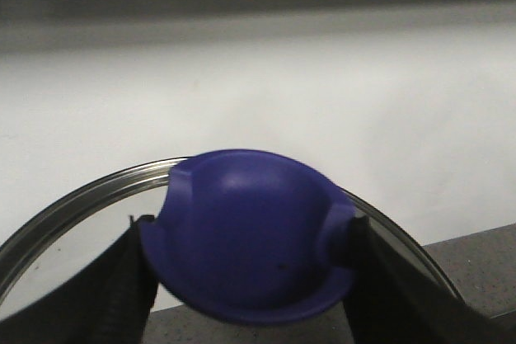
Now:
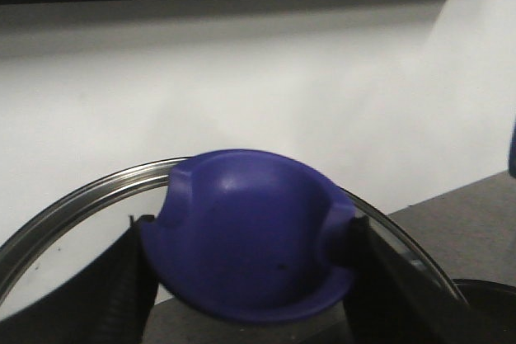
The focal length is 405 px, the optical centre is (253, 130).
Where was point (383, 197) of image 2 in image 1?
[489, 210]
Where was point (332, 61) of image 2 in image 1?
[449, 59]
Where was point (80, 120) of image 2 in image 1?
[196, 106]
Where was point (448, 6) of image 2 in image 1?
out of view
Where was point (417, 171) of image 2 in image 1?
out of view
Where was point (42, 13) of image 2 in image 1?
[174, 3]
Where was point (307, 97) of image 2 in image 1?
[417, 96]
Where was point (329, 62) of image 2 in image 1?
[445, 59]
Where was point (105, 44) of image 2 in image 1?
[225, 34]
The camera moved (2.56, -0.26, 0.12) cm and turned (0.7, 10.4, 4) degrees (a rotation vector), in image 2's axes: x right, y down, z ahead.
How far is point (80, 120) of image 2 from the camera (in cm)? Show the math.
Match in image 1: (196, 106)
Lens distortion: small
Corrected for the turn = (196, 106) rotated by (-0.7, -10.4, -4) degrees = (117, 117)
Shift in x = 117 - 80 = 37 px
Pixels from centre = 117 - 253 = -136 px
Depth = (focal length · move right - pixels from centre · move ahead) / shift = (405 · 2.56 - (-136) · 0.12) / 37 = (1036.8 - (-16.32)) / 37 = 1053.12 / 37 = 28.5 cm
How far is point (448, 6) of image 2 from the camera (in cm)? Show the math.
Match in image 1: out of view, so can't triangulate
Depth by eye ≈ 43.5 cm
